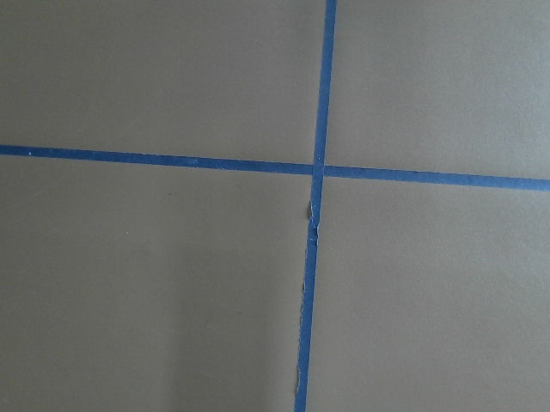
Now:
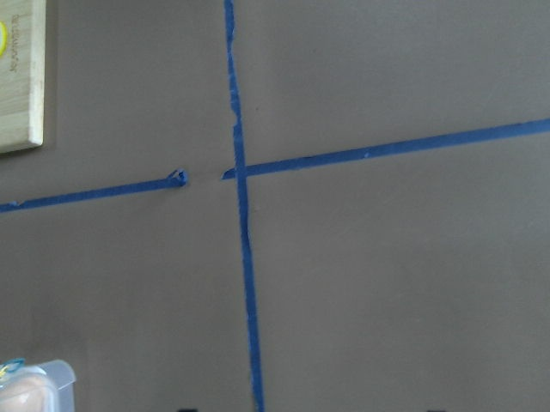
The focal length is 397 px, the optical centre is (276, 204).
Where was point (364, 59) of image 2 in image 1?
[48, 73]
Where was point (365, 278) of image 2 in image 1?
[5, 253]
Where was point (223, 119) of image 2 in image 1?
out of view
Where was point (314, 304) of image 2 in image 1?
out of view
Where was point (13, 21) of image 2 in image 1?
out of view
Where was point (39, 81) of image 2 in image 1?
out of view
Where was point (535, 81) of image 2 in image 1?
[161, 123]
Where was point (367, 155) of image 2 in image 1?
[30, 154]
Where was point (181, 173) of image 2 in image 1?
out of view
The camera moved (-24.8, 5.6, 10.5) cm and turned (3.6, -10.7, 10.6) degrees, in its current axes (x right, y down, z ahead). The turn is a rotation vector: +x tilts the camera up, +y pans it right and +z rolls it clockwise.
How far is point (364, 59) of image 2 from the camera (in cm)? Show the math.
Same point in image 1: (48, 73)
Lens distortion: small
Without the rotation = (48, 73) rotated by (-3.6, 10.7, -10.6) degrees = (125, 143)
Parallax in x = 125 − 364 = -239 px
Pixels from centre = 125 − 276 = -151 px
Depth = (focal length × move right − pixels from centre × move ahead) / parallax = (397 × (-24.8) − (-151) × 10.5) / (-239) = (-9845.6 − (-1585.5)) / (-239) = -8260.1 / (-239) = 34.6 cm
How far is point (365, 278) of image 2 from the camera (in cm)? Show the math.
Same point in image 1: (5, 253)
Lens distortion: small
Without the rotation = (5, 253) rotated by (-3.6, 10.7, -10.6) degrees = (114, 311)
Parallax in x = 114 − 365 = -251 px
Pixels from centre = 114 − 276 = -162 px
Depth = (focal length × move right − pixels from centre × move ahead) / parallax = (397 × (-24.8) − (-162) × 10.5) / (-251) = (-9845.6 − (-1701)) / (-251) = -8144.6 / (-251) = 32.4 cm
